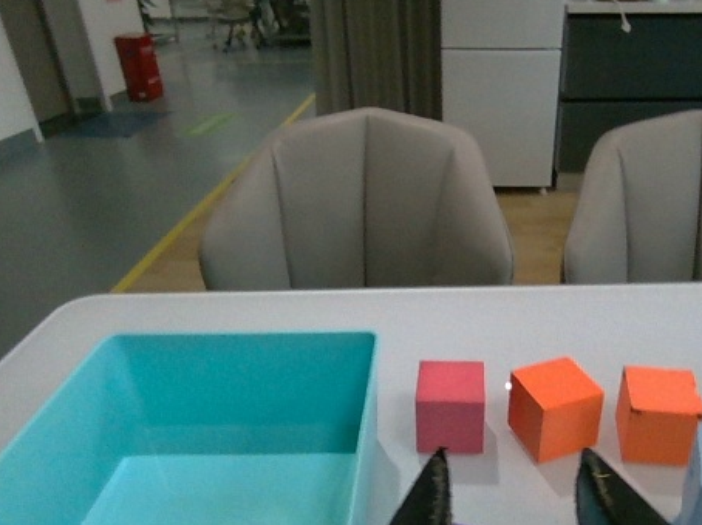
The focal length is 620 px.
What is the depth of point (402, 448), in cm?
55.2
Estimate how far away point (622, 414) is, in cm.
53.3
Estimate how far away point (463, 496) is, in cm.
50.3
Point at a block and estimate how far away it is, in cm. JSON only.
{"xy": [555, 402], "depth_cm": 50.4}
